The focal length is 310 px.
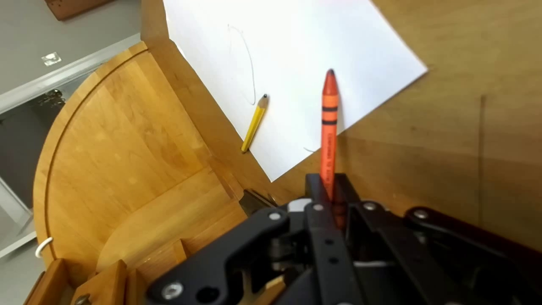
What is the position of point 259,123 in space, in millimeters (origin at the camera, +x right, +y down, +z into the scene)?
(-12, -29, 282)

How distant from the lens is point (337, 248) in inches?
3.69

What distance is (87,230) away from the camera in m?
0.62

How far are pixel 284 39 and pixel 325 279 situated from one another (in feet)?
0.43

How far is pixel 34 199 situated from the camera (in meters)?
0.58

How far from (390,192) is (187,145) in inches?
22.66

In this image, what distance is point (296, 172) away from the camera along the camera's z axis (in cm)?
27.2

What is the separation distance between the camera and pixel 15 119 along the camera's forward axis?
104.12 inches

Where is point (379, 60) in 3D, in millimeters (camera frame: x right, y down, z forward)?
(40, -36, 118)

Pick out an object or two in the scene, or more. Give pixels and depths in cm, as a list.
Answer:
- orange crayon [329, 135]: 15.1 cm
- yellow pencil [254, 123]: 27.9 cm
- white paper [288, 55]: 17.4 cm

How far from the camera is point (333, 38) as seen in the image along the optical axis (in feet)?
0.44

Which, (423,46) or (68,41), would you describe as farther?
(68,41)

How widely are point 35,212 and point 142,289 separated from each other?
26.3 centimetres

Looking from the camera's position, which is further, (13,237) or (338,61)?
(13,237)

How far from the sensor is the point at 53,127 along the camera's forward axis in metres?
0.58

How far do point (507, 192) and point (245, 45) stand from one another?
0.562 ft

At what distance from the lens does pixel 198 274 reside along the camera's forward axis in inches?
3.50

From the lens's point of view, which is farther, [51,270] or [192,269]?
[51,270]
